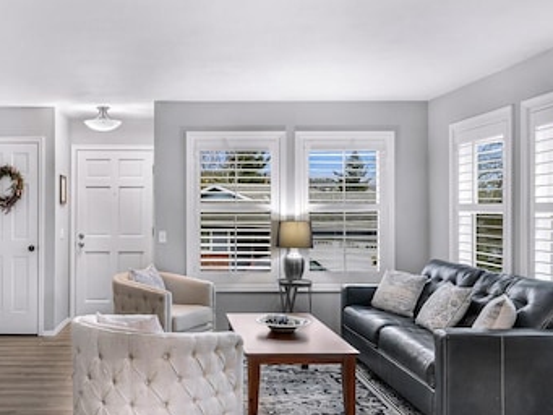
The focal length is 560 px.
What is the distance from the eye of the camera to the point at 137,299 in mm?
4633

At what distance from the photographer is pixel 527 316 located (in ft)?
11.8

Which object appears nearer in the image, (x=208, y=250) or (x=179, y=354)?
(x=179, y=354)

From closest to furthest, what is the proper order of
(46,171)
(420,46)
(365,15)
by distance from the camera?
(365,15) < (420,46) < (46,171)

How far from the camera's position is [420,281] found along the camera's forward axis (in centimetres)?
492

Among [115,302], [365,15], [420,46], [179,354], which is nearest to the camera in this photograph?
[179,354]

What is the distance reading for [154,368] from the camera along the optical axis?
268cm

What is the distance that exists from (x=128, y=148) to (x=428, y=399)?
459 cm

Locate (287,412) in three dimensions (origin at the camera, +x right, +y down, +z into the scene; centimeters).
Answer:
(7, 136, 372)

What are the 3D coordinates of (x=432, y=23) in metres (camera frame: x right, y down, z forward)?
(0.91, -1.09, 3.51)

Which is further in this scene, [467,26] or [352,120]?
[352,120]

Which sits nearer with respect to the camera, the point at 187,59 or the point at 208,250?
the point at 187,59

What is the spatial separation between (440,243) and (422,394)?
7.78 feet

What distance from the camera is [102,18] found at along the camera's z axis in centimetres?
314

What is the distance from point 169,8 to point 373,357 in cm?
294

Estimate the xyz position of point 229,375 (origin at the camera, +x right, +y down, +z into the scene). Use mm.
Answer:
(-254, 891, 2951)

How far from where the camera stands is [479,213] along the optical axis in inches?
197

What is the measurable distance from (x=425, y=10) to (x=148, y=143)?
419cm

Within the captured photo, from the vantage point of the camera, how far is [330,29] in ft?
11.6

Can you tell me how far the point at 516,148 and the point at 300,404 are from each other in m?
2.51

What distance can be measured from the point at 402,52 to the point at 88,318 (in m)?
2.81

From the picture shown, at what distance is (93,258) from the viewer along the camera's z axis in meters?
6.61

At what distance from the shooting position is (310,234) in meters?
5.45
